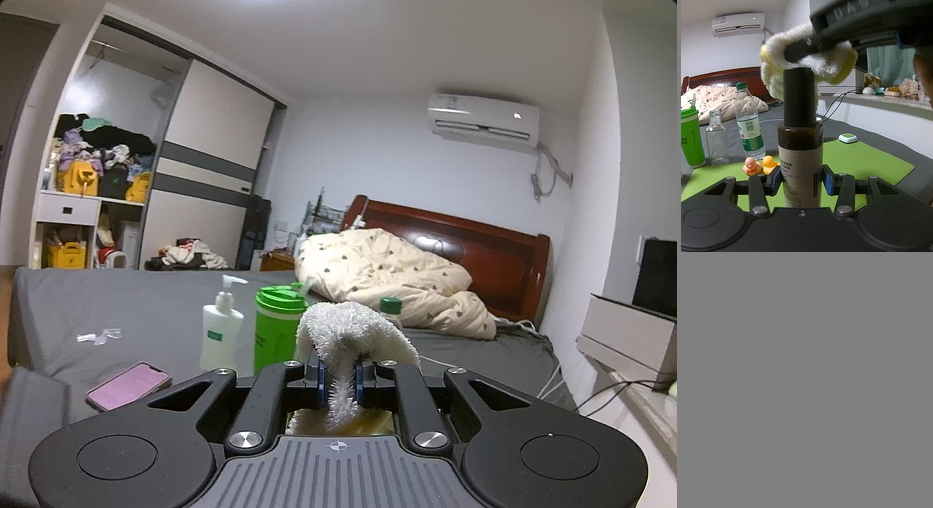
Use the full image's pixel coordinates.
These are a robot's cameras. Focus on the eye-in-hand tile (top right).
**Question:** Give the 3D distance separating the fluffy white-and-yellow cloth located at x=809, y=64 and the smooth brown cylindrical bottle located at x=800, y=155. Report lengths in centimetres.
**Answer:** Approximately 7.2 cm

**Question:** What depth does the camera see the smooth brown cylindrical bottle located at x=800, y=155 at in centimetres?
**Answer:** Approximately 10.7 cm

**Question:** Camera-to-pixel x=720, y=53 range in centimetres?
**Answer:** Approximately 171.6 cm

